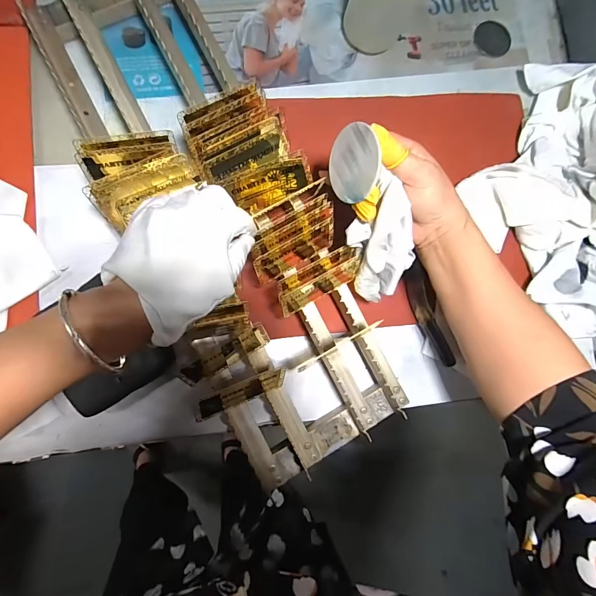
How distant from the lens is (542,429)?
0.900 feet

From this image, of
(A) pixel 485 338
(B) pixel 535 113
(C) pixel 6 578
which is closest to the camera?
(A) pixel 485 338

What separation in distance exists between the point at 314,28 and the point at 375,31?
0.076 metres

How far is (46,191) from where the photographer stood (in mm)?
365

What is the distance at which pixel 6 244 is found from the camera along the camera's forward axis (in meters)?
0.343

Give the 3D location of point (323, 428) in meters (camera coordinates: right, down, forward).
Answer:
(0.025, 0.137, 0.376)

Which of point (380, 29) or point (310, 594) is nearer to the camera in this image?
point (310, 594)

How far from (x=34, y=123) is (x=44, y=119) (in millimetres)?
12

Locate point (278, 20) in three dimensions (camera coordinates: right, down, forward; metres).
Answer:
(-0.025, -0.347, 0.425)

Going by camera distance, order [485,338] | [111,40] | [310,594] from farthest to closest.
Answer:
1. [111,40]
2. [485,338]
3. [310,594]

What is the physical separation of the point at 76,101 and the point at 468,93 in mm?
468

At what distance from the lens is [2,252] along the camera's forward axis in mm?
340

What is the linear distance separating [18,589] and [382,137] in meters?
1.549

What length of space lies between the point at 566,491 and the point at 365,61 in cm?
47.7

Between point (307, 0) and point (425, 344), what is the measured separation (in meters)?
0.453

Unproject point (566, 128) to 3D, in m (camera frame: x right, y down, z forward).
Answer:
(0.338, -0.215, 0.451)

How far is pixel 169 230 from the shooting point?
8.64 inches

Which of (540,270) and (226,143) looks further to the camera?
(540,270)

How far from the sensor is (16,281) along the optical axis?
34.3 cm

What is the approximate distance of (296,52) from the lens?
0.426m

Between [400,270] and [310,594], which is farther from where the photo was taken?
[400,270]

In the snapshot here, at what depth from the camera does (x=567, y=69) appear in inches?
17.06

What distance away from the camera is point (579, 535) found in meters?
0.213
